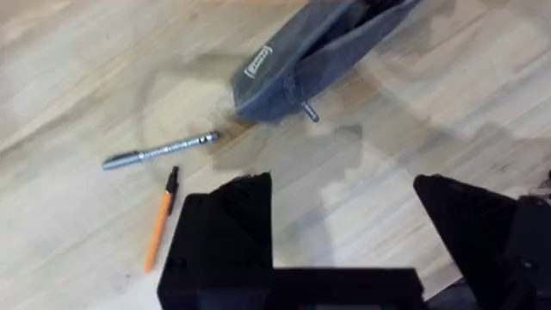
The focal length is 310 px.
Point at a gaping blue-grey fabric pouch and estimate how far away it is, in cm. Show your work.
Location: (336, 29)
Opposite edges: (287, 22), (345, 71)
Size in the image = √((345 − 287)² + (71 − 22)²) = 76 px
Physical size ≈ 8.6 cm
Depth = focal length × physical size / size in the image = 310 × 8.6 / 76 = 35.1 cm
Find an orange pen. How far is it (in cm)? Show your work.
Location: (167, 202)
Opposite edges: (146, 272), (178, 168)
Size in the image = √((178 − 146)² + (272 − 168)²) = 109 px
Physical size ≈ 14.3 cm
Depth = focal length × physical size / size in the image = 310 × 14.3 / 109 = 40.7 cm
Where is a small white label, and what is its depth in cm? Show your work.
Location: (267, 50)
Opposite edges: (248, 76), (268, 47)
Size in the image = √((268 − 248)² + (76 − 47)²) = 35 px
Physical size ≈ 3.8 cm
Depth = focal length × physical size / size in the image = 310 × 3.8 / 35 = 33.7 cm
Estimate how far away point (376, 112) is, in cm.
41.2
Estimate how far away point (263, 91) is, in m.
0.311
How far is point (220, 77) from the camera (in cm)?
38.2
